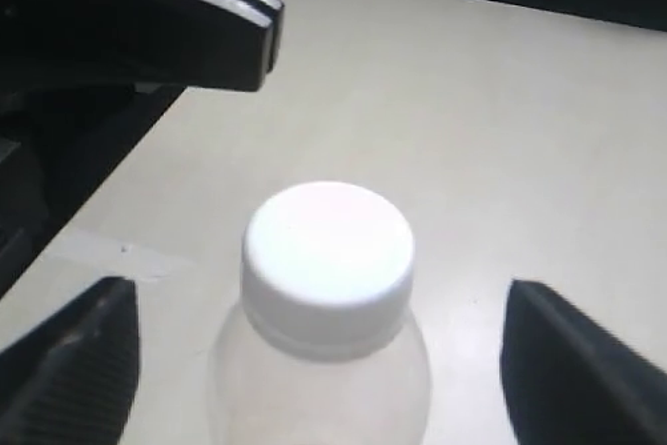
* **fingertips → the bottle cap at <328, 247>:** 1.0 inches
